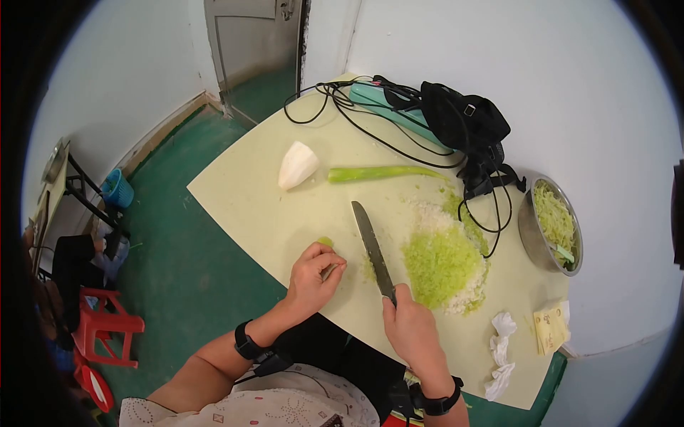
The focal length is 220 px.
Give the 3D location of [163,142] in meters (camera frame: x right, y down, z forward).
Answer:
(-1.492, -0.560, 1.124)

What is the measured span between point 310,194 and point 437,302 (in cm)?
30.0

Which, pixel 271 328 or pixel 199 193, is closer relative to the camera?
pixel 271 328

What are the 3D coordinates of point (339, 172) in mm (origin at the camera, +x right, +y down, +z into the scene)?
(-32, -79, 400)

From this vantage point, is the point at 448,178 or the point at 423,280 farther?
the point at 448,178

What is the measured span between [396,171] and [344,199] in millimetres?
123

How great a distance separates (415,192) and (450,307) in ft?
0.79

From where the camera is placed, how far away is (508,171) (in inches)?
20.67

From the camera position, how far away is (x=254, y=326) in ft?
0.88

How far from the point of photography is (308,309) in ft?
0.91

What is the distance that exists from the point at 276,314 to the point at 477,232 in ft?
1.35

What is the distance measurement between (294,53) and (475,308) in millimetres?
941

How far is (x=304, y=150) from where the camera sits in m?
0.36

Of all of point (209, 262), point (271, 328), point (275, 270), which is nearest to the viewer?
point (271, 328)

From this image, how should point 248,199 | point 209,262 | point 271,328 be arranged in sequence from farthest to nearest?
1. point 209,262
2. point 248,199
3. point 271,328

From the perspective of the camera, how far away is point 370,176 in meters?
0.42

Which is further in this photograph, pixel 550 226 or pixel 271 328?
pixel 550 226

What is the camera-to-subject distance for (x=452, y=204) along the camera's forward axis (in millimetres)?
439

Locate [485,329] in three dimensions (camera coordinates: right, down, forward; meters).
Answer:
(0.260, 0.231, 0.341)

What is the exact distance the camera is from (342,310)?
327mm

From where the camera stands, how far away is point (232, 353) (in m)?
0.24

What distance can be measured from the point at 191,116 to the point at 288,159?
1.67m

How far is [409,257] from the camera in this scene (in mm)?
375
